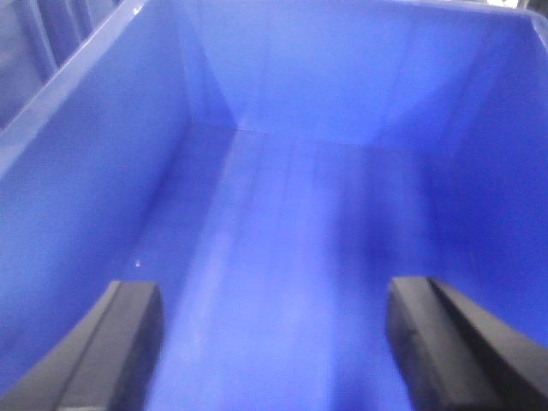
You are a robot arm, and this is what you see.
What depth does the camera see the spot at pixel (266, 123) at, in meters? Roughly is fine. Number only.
0.48

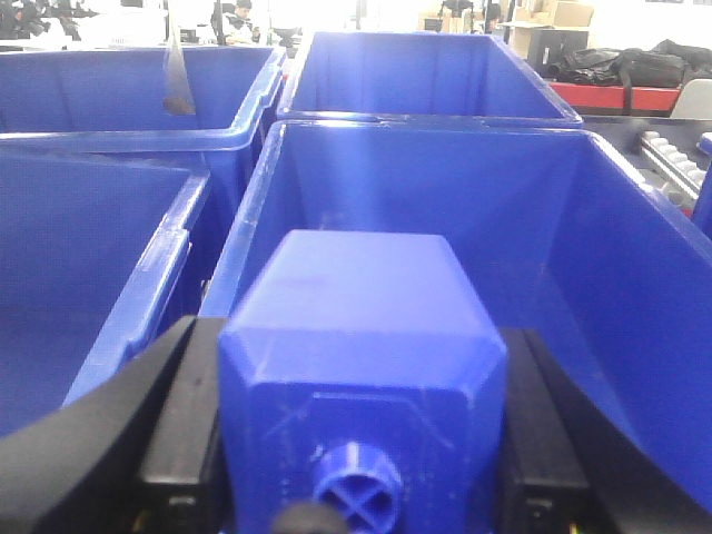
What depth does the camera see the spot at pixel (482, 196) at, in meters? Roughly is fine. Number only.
0.62

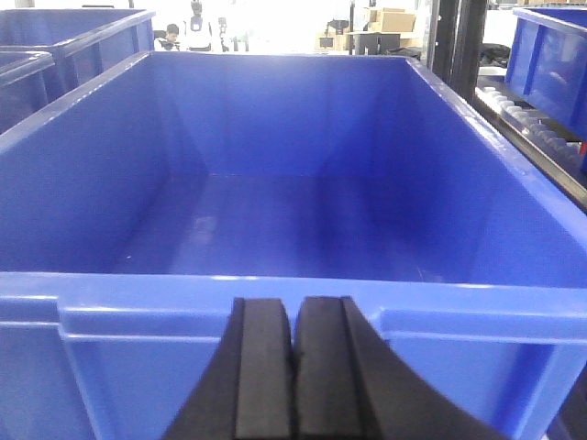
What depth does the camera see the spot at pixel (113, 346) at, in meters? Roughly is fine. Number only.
0.18

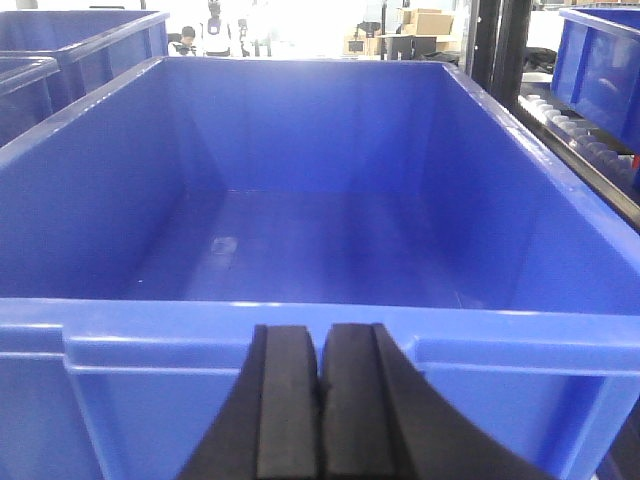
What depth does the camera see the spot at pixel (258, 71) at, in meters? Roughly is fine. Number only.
0.57

